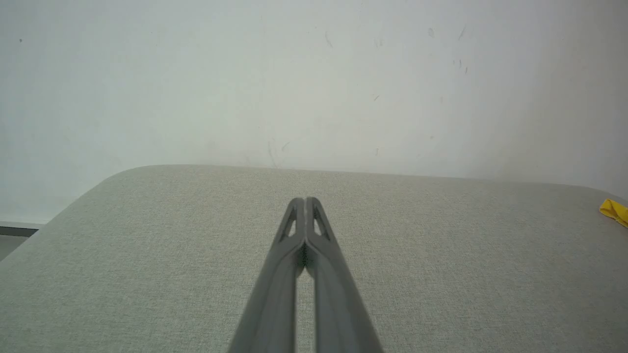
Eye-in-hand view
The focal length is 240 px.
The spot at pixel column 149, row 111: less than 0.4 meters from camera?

no

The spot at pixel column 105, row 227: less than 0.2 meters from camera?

no

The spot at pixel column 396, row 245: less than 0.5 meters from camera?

yes

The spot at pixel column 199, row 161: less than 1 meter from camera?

yes

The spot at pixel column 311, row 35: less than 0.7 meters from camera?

yes

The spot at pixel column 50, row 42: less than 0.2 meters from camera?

no

